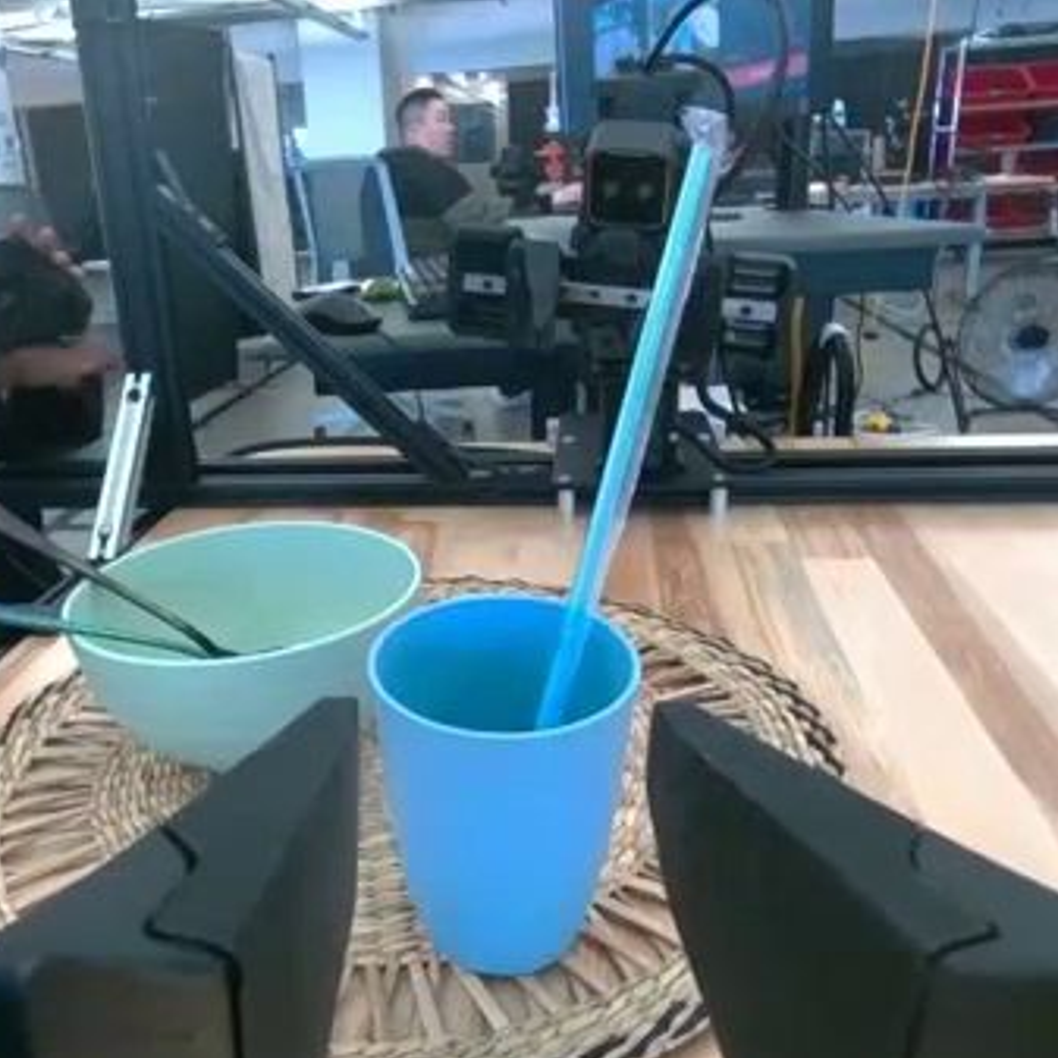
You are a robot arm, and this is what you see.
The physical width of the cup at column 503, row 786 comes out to 7 centimetres.
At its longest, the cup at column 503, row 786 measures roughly 12 centimetres.
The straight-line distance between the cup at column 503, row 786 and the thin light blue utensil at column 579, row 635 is 5 centimetres.
